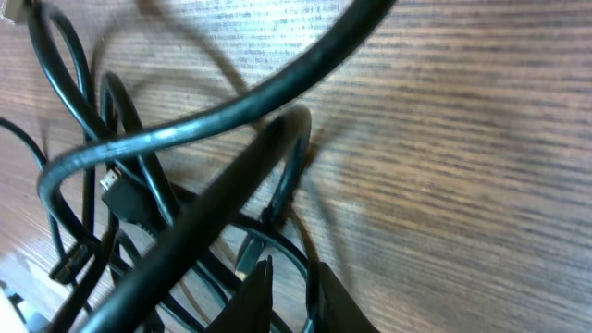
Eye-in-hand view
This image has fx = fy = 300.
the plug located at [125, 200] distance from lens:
14.3 cm.
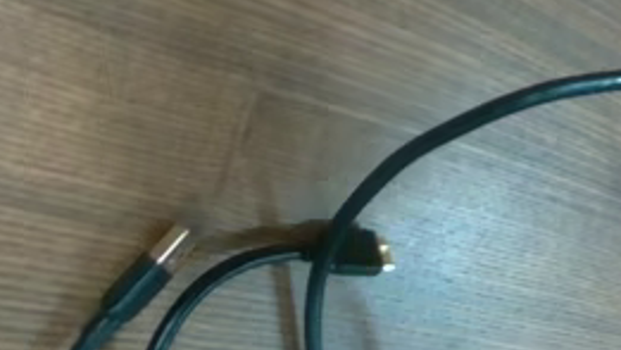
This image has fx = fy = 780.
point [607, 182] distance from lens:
32.5 cm.
